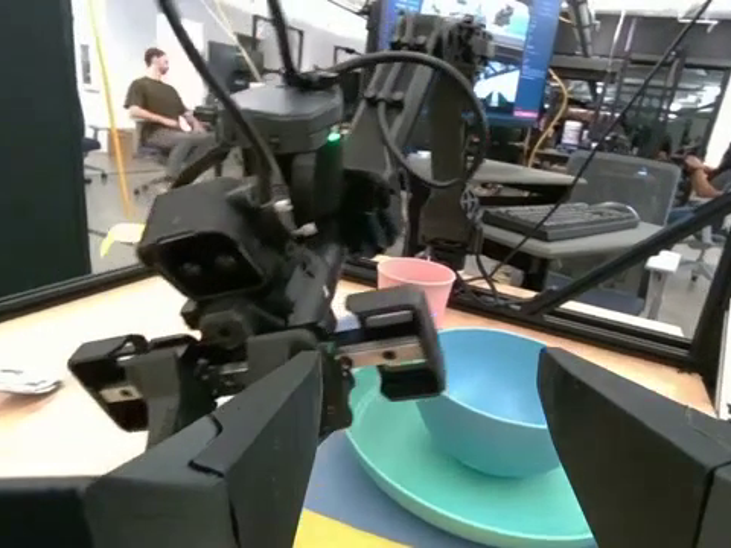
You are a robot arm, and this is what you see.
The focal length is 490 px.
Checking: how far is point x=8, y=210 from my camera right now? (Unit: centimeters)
~221.7 centimeters.

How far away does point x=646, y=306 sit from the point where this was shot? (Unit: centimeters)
~209.7 centimeters.

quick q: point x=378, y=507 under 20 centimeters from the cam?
Nope.

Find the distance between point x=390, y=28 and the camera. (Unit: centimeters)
~116.3 centimeters.

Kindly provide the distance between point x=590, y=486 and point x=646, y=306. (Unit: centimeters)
~233.8 centimeters.

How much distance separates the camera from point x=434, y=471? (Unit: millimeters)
~373 millimeters.

